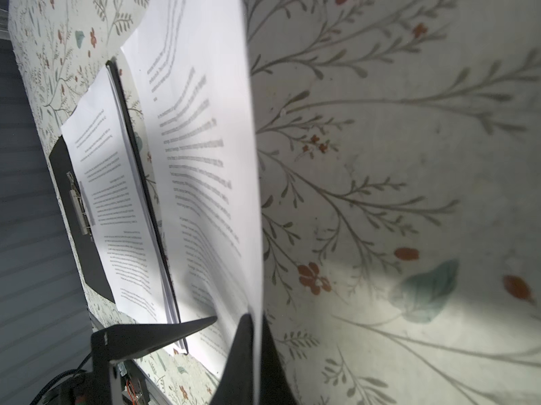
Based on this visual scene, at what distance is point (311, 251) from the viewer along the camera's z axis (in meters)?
0.126

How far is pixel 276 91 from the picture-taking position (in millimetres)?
116

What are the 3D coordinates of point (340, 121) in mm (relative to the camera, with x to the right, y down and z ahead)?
(30, -33, 101)

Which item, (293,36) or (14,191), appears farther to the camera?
(14,191)

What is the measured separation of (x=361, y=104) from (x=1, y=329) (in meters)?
0.884

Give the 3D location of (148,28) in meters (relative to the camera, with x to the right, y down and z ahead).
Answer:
(-0.093, -0.125, 0.165)

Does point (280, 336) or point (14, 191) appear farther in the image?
point (14, 191)

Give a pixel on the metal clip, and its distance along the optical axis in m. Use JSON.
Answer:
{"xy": [80, 207], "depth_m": 0.355}

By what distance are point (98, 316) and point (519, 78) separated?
2.497ft

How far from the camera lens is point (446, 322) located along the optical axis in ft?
0.314

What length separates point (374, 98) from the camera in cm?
9.2

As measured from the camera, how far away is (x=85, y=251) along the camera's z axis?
0.471m

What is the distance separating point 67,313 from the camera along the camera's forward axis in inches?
24.49

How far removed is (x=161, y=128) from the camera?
0.604 feet

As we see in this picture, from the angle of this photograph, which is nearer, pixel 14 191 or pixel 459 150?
pixel 459 150

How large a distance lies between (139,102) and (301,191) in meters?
0.176

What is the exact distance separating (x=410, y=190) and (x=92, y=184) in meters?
0.388

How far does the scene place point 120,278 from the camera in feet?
1.125
